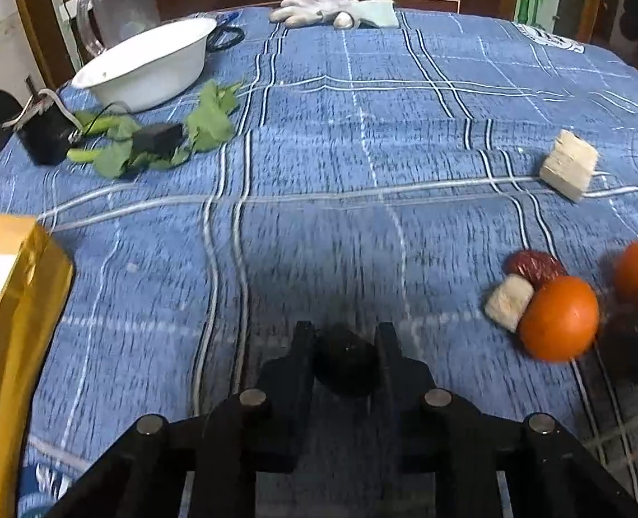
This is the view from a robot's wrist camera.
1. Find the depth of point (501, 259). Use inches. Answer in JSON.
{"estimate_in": 5.7}
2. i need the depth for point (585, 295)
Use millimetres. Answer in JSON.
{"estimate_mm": 99}
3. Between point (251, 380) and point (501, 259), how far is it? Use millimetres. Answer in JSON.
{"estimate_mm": 122}
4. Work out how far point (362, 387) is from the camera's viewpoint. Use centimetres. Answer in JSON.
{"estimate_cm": 11.1}
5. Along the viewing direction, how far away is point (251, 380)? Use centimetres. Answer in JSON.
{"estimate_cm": 12.6}
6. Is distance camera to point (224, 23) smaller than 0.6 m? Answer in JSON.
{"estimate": true}
